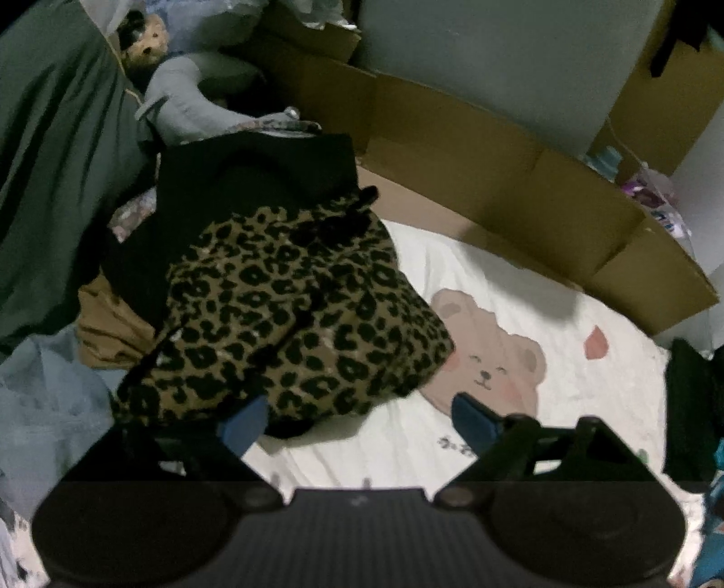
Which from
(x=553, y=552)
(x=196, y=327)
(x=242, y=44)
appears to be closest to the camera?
(x=553, y=552)

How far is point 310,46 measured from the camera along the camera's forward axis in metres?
0.391

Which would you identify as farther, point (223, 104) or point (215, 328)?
point (223, 104)

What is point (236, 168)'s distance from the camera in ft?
1.132

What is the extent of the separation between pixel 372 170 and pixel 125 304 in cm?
47.2

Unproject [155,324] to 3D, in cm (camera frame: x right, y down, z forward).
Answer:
(-19.9, 1.0, 28.9)

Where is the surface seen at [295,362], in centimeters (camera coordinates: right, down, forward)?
(-5.1, 3.9, 26.3)

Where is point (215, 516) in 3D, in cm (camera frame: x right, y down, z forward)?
(-2.6, 3.7, 5.0)

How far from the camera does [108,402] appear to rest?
234 millimetres

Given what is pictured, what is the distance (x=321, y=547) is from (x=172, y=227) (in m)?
0.355

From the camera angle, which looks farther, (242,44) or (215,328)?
(242,44)

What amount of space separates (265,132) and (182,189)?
0.128 meters

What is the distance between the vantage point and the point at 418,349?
0.326m

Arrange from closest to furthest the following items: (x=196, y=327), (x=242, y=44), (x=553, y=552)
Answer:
(x=553, y=552) → (x=196, y=327) → (x=242, y=44)

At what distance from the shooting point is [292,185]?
368 millimetres

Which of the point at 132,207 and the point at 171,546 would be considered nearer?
the point at 171,546

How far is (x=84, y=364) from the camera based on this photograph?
0.249 metres

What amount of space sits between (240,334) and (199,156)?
226 millimetres

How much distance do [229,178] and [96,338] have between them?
22.6 cm

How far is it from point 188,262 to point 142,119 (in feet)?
0.764

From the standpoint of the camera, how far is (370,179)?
1.918 ft

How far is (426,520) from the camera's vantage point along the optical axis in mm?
51

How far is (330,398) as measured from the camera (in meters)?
0.266
